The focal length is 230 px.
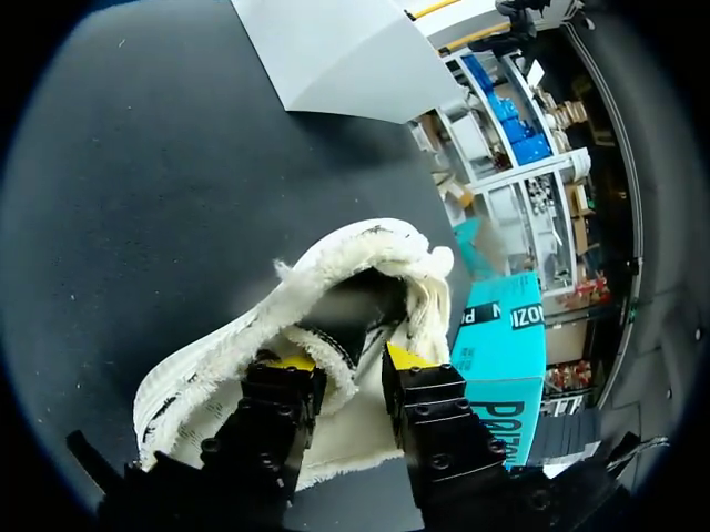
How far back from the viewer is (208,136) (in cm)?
12.5

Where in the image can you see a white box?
(334, 57)

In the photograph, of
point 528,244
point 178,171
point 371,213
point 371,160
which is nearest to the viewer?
point 178,171

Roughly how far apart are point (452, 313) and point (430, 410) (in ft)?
1.104

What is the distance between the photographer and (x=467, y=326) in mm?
377

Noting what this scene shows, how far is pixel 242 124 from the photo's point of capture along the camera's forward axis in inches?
5.80

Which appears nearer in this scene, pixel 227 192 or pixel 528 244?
pixel 227 192

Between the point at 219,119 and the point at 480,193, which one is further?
the point at 480,193

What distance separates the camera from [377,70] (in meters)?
0.167

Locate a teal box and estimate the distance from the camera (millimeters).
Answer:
(505, 367), 253 millimeters

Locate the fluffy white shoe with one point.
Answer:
(334, 288)

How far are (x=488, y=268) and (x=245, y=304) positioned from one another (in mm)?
1708

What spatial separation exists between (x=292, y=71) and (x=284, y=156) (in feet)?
0.298

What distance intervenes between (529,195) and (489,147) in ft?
1.776

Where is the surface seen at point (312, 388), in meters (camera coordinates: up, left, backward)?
(-0.050, 0.017, -0.083)

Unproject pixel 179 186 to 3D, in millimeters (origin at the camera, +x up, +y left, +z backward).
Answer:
(47, 109, -108)

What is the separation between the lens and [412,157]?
38.6 cm

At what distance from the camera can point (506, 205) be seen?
67.77 inches

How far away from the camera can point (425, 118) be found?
1.940 m

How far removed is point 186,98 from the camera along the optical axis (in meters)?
0.109
